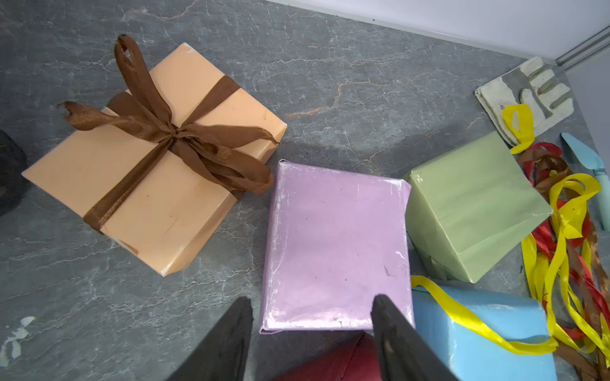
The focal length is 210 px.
Cropping away the half of the image without the brown bow, which half would be kept, right or left?

left

Nudging the brown bow sideways with fingers on its left side in the camera's view: away from the gripper or toward the gripper?

toward the gripper

